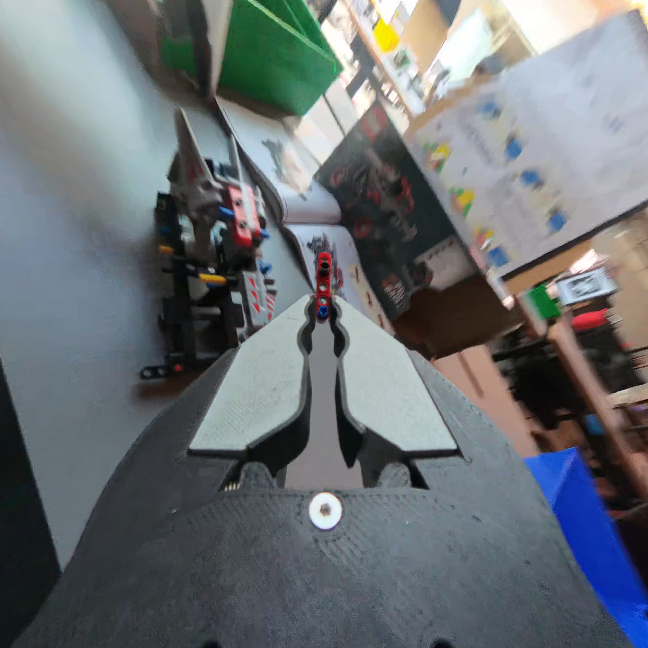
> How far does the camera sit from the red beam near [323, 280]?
~15.2 cm
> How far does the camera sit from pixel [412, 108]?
~173.6 cm
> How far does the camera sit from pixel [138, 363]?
~18.0 cm
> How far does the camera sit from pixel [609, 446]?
~147.0 cm
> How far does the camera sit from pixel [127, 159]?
~23.6 cm
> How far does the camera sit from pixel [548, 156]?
~42.6 cm
